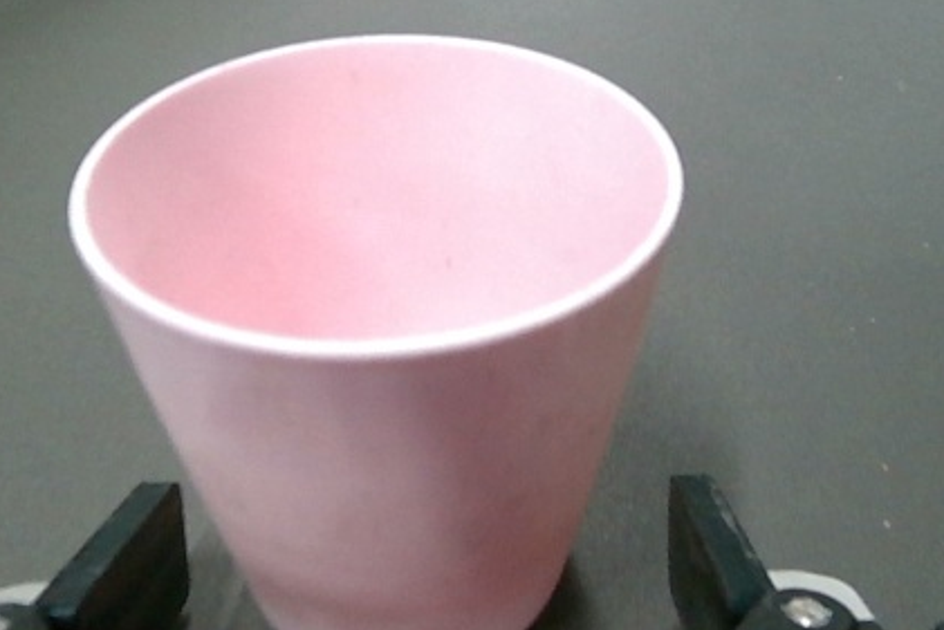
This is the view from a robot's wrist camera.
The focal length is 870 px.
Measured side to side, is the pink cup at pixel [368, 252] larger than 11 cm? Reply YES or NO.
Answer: NO.
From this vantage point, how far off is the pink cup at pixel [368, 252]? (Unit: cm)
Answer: 15.3 cm.
